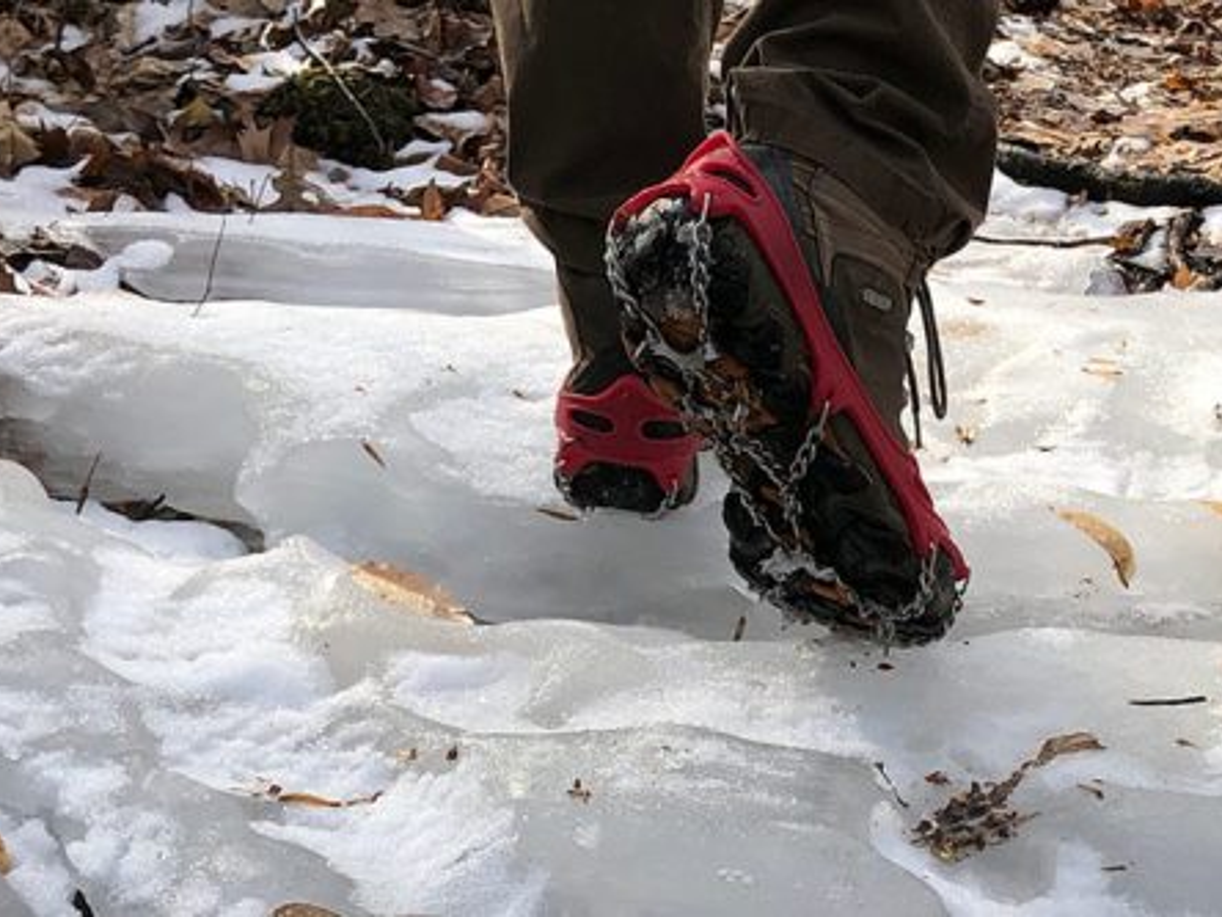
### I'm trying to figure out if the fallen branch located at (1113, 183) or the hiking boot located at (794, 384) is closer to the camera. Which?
the hiking boot

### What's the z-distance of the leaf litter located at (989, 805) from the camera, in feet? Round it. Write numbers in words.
four feet

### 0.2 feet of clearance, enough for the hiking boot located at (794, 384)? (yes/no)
no

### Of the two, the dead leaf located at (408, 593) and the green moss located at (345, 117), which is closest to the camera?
the dead leaf

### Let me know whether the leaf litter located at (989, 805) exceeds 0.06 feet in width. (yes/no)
yes

